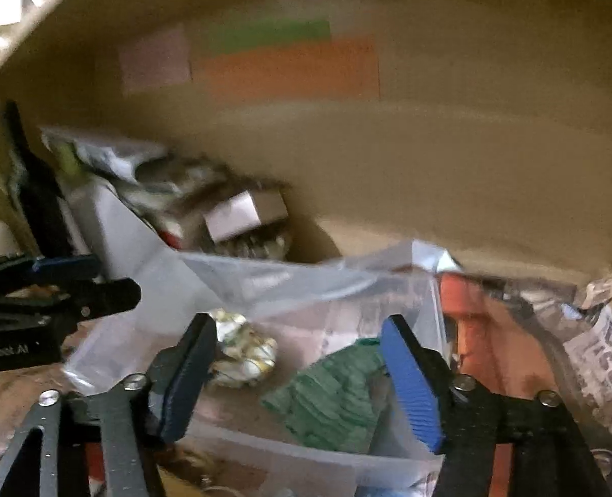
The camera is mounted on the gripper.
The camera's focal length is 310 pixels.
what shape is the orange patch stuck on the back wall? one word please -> rectangular
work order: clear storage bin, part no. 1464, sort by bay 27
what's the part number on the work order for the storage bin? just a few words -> part no. 1464
How far away does the green knitted cloth at [331, 399] sit from the point where this was shot? -> About 0.205 m.
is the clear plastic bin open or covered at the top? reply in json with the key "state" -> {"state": "open"}
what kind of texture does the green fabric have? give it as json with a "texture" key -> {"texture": "ribbed"}
